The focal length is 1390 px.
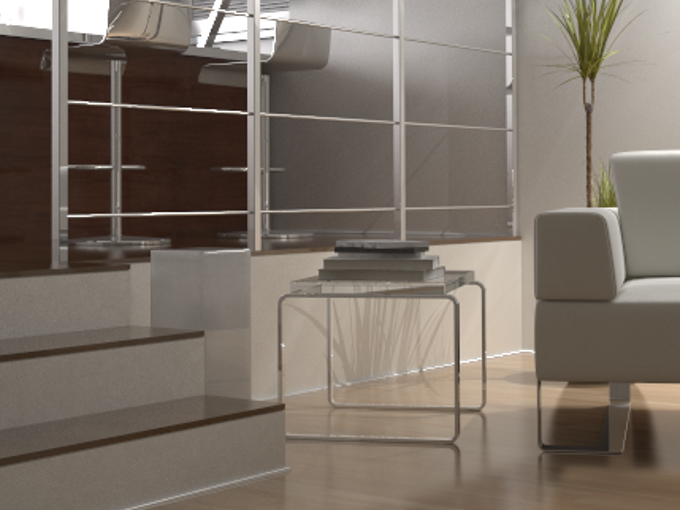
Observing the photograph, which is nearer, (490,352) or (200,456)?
(200,456)

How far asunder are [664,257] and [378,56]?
237cm

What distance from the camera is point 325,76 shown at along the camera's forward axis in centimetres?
600

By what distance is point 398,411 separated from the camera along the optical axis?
401 centimetres

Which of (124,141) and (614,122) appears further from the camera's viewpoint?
(124,141)

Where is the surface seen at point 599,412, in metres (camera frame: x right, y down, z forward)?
(0.74, 0.44, 3.94)

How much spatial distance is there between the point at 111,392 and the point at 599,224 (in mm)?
1159

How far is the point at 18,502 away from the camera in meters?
2.59

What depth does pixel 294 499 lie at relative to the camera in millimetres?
2880

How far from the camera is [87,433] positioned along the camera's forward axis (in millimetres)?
2813

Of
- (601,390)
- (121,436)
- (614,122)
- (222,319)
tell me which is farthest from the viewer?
(614,122)

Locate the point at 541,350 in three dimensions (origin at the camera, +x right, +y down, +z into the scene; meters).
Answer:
(0.47, 0.22, 3.21)

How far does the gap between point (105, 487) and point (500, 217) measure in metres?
2.99

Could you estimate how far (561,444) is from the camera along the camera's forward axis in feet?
11.3

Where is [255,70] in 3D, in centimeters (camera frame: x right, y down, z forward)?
(-25, -56, 420)

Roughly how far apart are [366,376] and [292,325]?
0.43m

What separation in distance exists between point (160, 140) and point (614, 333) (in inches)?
114

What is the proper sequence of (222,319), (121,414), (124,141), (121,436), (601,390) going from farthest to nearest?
(124,141) > (601,390) > (222,319) > (121,414) > (121,436)

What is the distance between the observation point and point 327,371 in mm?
4493

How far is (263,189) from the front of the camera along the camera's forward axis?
5537 mm

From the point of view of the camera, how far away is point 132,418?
117 inches

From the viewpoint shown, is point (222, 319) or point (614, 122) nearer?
point (222, 319)

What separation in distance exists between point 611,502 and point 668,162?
128 centimetres
